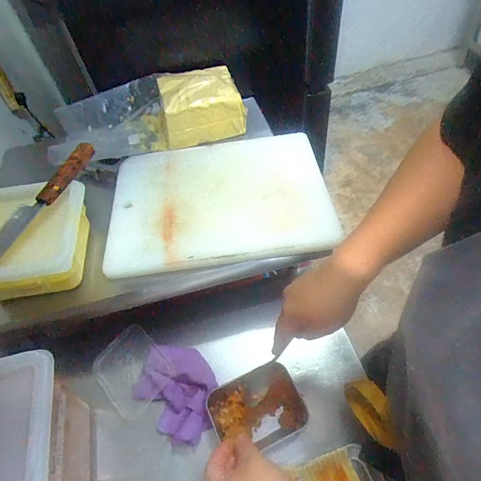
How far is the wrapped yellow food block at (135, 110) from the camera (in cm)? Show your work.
Endpoints: (48, 147), (246, 117)
Real size: about 43.0 cm
Apparent size = sqrt((246 - 48)^2 + (147 - 117)^2) = 200 px
Focal length: about 350 px
Depth = focal length * real size / apparent size = 350 * 43.0 / 200 = 75.2 cm
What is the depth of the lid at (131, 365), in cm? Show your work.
Endpoints: (106, 396), (157, 346)
Real size: about 12.0 cm
Apparent size = sqrt((157 - 106)^2 + (396 - 346)^2) = 71 px
Depth = focal length * real size / apparent size = 350 * 12.0 / 71 = 59.2 cm
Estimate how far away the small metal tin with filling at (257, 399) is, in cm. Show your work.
Endpoints: (215, 431), (297, 389)
Real size: about 14.3 cm
Apparent size = sqrt((297 - 215)^2 + (431 - 389)^2) = 92 px
Depth = focal length * real size / apparent size = 350 * 14.3 / 92 = 54.4 cm
